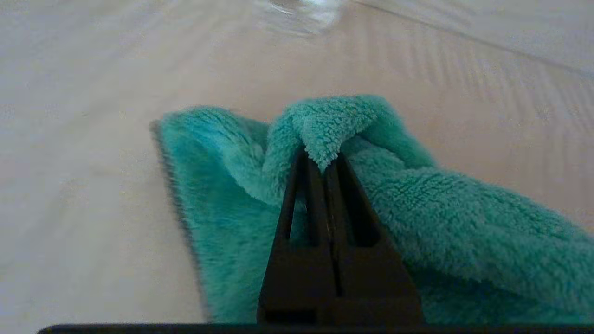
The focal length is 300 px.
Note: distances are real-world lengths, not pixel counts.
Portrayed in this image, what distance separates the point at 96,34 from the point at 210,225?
6.69 inches

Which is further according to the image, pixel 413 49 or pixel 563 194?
pixel 413 49

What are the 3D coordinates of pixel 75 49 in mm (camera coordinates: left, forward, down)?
(149, 197, -80)

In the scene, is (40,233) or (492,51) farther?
(492,51)

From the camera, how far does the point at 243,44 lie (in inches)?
8.68

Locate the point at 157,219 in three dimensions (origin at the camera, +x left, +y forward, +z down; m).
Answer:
(0.070, 0.148, 0.025)

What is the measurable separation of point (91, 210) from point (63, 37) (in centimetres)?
13.7

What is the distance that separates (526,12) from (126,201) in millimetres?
288

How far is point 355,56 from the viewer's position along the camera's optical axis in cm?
23.0

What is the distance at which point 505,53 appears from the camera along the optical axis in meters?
0.237

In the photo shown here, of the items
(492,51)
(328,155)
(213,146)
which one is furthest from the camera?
(492,51)

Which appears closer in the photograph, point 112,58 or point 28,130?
point 28,130

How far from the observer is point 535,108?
8.89 inches

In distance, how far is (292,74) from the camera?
8.35 inches

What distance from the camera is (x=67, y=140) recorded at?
6.41 inches

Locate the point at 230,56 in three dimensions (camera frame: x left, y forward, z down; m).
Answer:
(0.048, 0.213, -0.080)

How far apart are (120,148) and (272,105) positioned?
3.64 inches

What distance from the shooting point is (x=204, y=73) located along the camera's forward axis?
0.662 ft

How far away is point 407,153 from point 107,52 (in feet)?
0.667

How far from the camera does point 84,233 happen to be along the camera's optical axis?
0.140 m

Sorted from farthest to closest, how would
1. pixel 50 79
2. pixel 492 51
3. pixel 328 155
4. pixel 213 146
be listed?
pixel 492 51, pixel 50 79, pixel 213 146, pixel 328 155

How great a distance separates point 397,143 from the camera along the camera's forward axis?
14.4cm

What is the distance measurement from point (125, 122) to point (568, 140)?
30.2 centimetres
